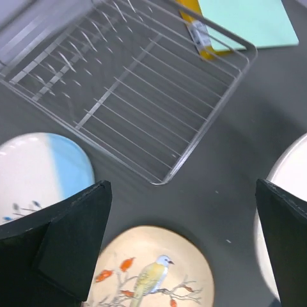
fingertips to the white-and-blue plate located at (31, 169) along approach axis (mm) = 190
